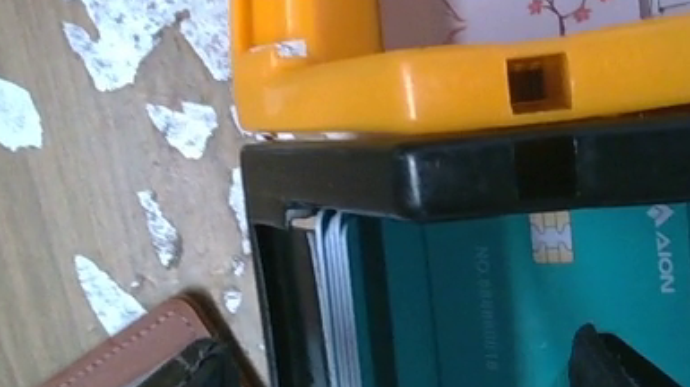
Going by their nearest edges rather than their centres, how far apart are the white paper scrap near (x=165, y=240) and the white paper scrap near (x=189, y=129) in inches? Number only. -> 0.5
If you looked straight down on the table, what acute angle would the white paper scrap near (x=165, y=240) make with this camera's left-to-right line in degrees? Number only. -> 71
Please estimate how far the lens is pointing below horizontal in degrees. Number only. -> 70
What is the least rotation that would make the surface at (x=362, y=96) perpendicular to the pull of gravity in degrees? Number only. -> 41
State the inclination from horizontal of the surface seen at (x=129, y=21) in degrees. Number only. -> 5
